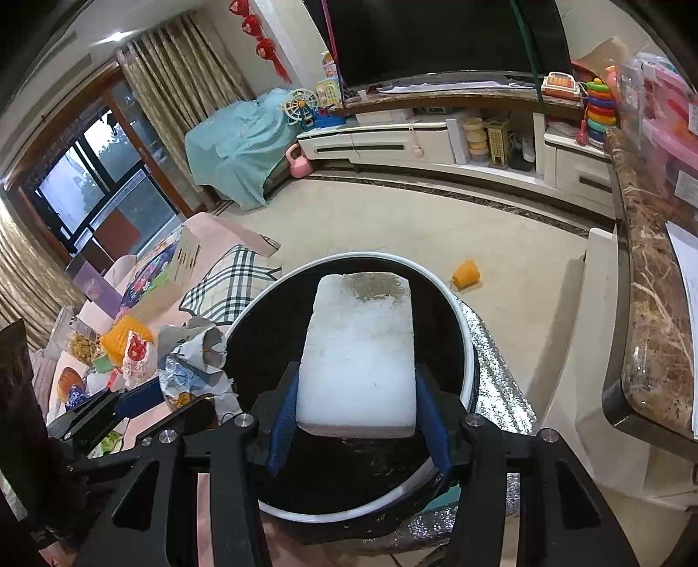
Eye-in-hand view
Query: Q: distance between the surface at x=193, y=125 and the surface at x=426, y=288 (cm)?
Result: About 275.7 cm.
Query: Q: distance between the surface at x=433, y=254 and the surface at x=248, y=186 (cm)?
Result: About 138.0 cm.
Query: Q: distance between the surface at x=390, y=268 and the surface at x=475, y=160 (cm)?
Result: About 106.5 cm.
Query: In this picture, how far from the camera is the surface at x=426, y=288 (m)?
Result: About 0.178 m.
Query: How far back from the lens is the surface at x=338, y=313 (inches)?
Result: About 4.8 in.
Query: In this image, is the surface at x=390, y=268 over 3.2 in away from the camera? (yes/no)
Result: Yes.
